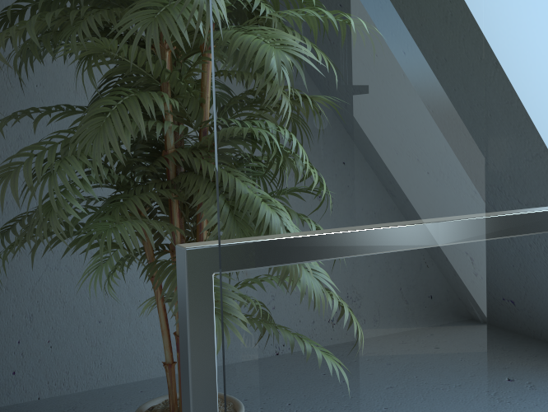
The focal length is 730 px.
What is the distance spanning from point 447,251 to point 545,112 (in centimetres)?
20

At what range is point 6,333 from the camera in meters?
2.70

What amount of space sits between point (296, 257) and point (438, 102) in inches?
8.5

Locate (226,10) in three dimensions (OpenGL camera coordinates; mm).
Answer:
(-40, 167, -617)

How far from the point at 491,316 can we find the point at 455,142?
191 mm

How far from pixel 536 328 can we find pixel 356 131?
0.32 meters

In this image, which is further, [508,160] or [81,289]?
[81,289]

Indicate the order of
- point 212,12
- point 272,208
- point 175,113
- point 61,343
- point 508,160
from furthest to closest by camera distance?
point 61,343 → point 175,113 → point 508,160 → point 272,208 → point 212,12

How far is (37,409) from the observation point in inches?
105

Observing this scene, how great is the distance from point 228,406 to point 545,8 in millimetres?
529

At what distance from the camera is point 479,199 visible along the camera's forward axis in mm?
756

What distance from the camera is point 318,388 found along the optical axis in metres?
0.69

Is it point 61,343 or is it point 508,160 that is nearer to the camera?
point 508,160

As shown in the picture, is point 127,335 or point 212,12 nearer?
point 212,12

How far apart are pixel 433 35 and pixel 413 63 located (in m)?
0.04

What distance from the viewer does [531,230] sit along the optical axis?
0.79 metres

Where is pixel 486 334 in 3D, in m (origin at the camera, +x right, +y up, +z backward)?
(0.23, -0.14, -0.77)

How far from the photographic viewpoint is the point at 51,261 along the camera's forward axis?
2751 millimetres

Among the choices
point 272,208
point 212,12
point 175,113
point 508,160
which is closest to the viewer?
point 212,12

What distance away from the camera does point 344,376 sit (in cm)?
70

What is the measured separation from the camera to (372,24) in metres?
0.68

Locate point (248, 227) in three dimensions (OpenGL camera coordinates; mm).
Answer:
(-23, -18, -641)

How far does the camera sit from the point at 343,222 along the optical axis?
68cm
